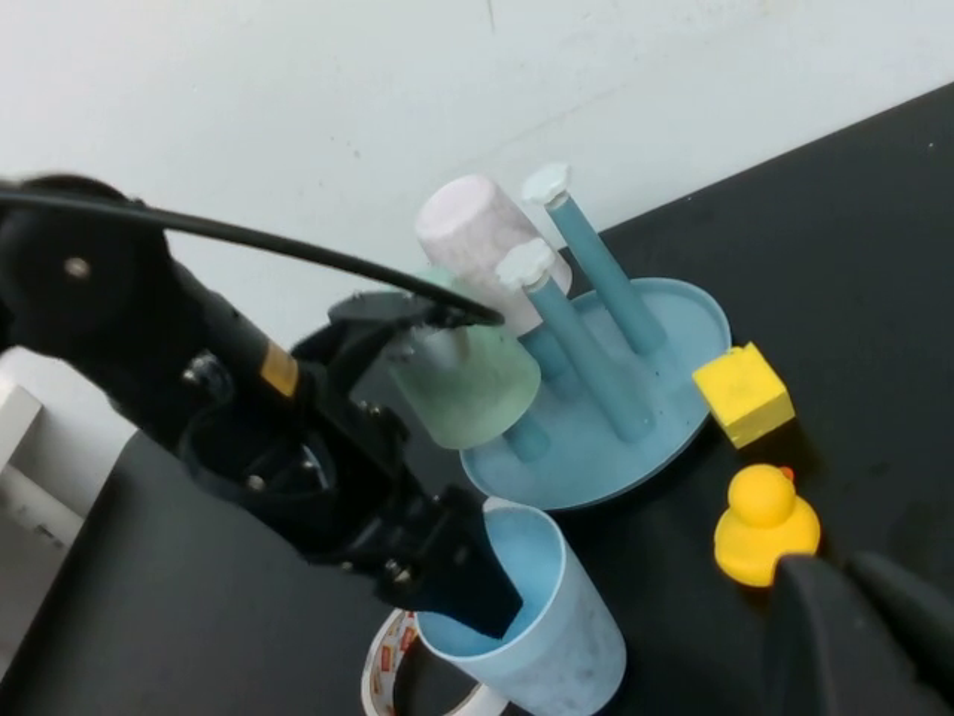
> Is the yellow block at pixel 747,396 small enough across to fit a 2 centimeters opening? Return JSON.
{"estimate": false}
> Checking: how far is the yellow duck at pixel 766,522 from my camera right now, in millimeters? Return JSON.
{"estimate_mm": 355}
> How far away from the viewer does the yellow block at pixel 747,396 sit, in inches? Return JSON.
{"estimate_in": 15.7}
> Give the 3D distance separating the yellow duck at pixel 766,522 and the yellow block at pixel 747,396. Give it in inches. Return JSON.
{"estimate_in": 2.6}
